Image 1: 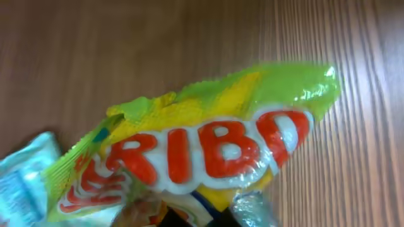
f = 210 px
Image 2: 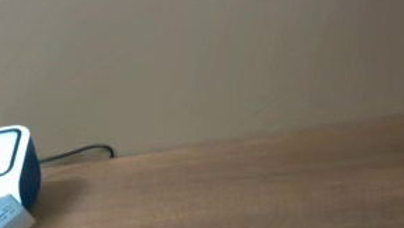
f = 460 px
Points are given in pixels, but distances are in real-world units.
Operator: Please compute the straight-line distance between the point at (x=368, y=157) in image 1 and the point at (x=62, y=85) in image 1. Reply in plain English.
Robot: The actual distance between the point at (x=368, y=157) in image 1 and the point at (x=62, y=85) in image 1 is close to 37.7 cm.
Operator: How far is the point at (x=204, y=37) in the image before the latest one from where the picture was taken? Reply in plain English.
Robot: Relative to the camera, the point at (x=204, y=37) in the image before the latest one sits at a depth of 26.0 cm.
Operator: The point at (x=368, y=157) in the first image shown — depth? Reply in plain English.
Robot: The point at (x=368, y=157) in the first image shown appears at a camera distance of 24.9 cm.
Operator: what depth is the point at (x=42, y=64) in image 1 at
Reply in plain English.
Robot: The point at (x=42, y=64) in image 1 lies at roughly 23.9 cm from the camera.
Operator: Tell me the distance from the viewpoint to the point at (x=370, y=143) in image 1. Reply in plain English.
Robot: From the lens, the point at (x=370, y=143) in image 1 is about 25.3 cm away.
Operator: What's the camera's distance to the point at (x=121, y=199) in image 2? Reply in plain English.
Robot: The picture puts the point at (x=121, y=199) in image 2 at a depth of 51.6 cm.
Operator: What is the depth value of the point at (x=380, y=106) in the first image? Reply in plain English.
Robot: The point at (x=380, y=106) in the first image has a depth from the camera of 26.2 cm.
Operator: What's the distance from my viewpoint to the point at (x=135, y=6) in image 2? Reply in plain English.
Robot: The z-distance from the camera to the point at (x=135, y=6) in image 2 is 56.4 cm.
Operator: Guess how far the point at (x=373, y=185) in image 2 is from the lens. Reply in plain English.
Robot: The distance from the camera to the point at (x=373, y=185) in image 2 is 47.4 cm.
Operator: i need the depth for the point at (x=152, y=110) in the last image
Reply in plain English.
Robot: Looking through the camera, the point at (x=152, y=110) in the last image is about 61.2 cm away.
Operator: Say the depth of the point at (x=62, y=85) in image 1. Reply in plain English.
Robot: The scene depth at the point at (x=62, y=85) in image 1 is 23.7 cm.
